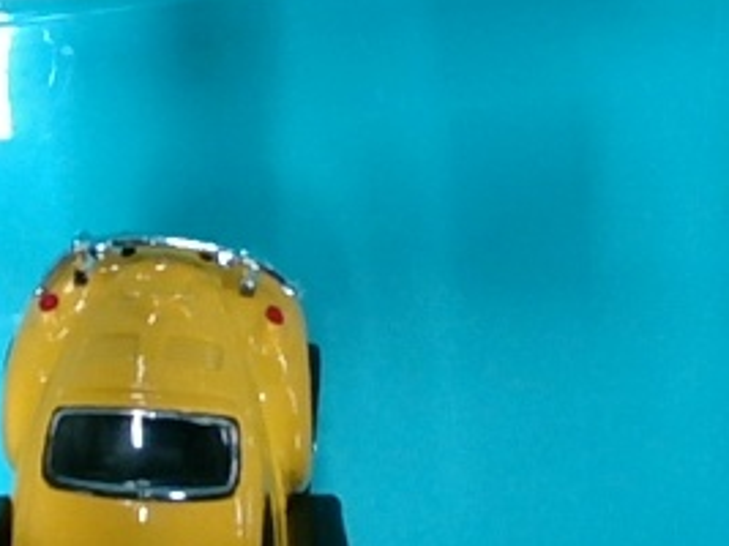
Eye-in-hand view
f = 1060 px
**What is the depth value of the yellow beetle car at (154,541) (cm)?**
It's roughly 13.9 cm from the lens.

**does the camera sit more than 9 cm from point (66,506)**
Yes.

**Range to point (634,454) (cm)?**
It's roughly 28.6 cm from the lens.

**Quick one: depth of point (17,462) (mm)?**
That's 143 mm.

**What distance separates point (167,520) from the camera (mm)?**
The depth is 140 mm.

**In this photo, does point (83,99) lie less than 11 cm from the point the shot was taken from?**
No.

